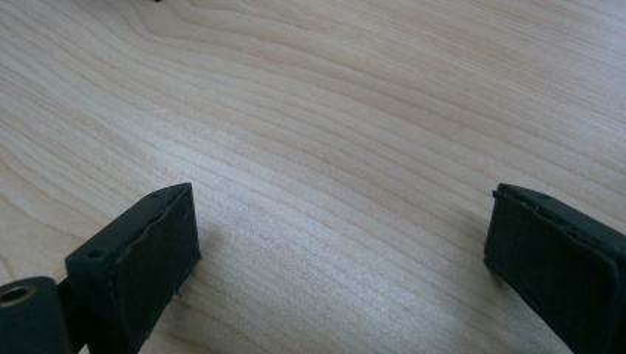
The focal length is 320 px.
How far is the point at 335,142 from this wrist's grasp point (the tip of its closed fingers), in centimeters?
1.9

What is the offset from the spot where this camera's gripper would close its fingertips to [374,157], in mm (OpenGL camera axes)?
(13, 13, -1)

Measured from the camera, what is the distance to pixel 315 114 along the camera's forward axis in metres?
0.122

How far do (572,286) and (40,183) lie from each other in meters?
0.152

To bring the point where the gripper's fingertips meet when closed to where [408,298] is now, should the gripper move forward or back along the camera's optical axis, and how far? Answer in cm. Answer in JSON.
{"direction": "back", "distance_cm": 2.1}

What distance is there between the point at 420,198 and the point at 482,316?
38 millimetres

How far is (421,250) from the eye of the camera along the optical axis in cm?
9.8

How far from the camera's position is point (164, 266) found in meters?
0.070

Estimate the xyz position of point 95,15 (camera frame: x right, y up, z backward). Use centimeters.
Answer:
(-10.2, 7.6, -15.0)

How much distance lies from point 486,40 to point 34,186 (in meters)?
0.186

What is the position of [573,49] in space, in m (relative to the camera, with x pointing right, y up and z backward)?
(0.113, 0.055, -0.138)

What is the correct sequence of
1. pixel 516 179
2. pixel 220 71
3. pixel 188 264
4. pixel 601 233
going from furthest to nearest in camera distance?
pixel 220 71
pixel 516 179
pixel 188 264
pixel 601 233

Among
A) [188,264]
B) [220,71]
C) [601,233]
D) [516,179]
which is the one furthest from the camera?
[220,71]

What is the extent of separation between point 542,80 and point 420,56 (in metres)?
0.050

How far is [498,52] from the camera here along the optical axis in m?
0.137

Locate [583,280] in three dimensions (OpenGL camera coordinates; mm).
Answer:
(50, -19, -59)

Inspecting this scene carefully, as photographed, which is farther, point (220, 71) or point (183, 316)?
point (220, 71)

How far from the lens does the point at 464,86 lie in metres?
0.128

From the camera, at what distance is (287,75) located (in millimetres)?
131

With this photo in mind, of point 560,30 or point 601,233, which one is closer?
point 601,233

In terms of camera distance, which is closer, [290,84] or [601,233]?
[601,233]

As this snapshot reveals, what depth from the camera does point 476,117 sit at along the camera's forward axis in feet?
0.398

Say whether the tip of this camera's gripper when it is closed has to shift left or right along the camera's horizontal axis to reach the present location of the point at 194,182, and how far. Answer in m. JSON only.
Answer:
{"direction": "left", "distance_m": 0.049}

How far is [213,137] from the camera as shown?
11.8cm

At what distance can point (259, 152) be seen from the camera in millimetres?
115

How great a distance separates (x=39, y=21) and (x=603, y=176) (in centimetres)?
24.1

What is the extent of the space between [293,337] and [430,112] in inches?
3.62
